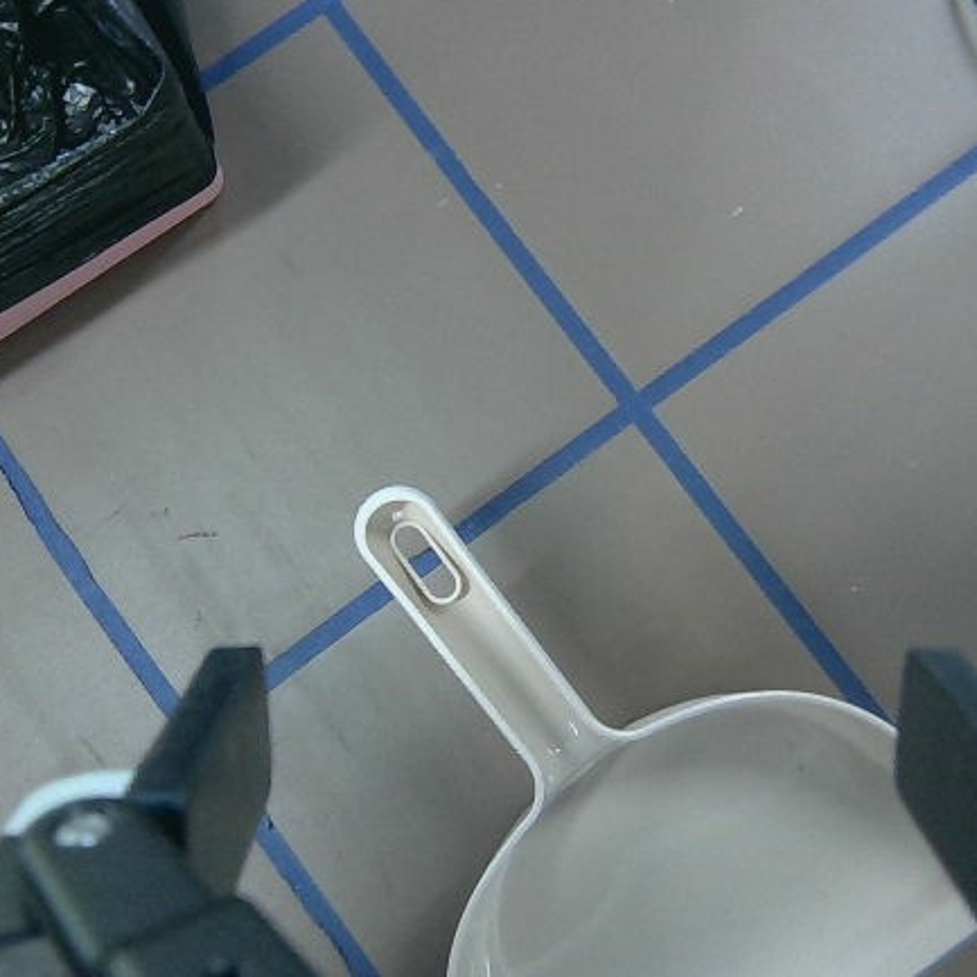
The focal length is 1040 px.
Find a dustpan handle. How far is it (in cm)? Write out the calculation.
Pixel: (456, 605)
Endpoints: (370, 500), (580, 768)
Size in the image = √((580 - 370)² + (768 - 500)²) = 340 px
True size ≈ 14.5 cm
Distance = focal length × true size / size in the image = 1040 × 14.5 / 340 = 44.4 cm
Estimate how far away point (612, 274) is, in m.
0.47
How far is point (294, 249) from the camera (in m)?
0.48
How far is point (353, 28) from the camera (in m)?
0.50
